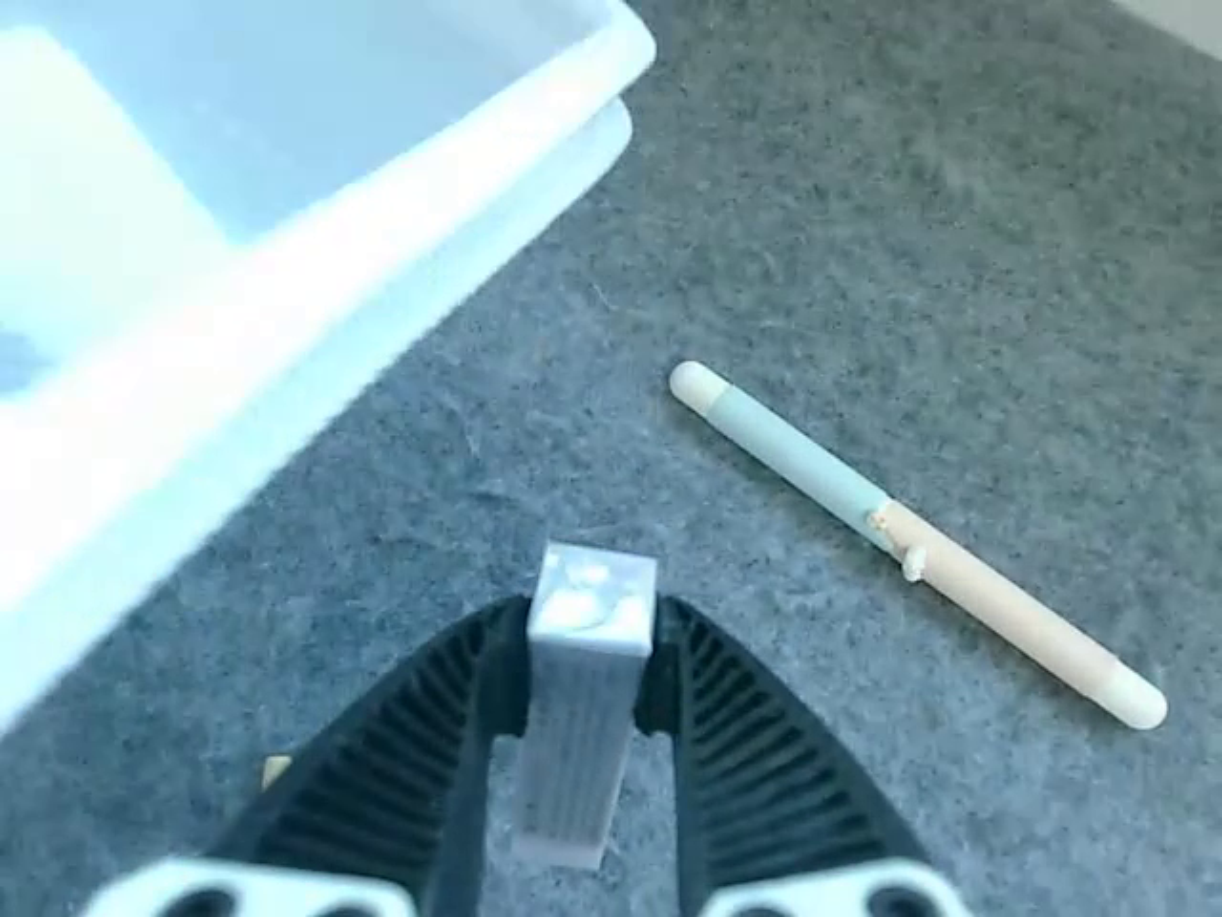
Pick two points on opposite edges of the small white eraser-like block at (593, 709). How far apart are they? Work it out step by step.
Physical size ~ 1.5 cm
Opposite edges: (530, 700), (632, 716)
Apparent size = sqrt((632 - 530)**2 + (716 - 700)**2) = 103 px
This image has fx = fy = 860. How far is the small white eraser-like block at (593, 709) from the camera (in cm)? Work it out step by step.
Depth = focal length * physical size / apparent size = 860 * 1.5 / 103 = 12.5 cm
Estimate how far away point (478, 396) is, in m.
0.230
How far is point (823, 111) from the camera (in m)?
0.292
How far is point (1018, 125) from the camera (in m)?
0.302
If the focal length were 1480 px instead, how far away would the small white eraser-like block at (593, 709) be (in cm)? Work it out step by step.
Depth = focal length * physical size / apparent size = 1480 * 1.5 / 103 = 21.6 cm
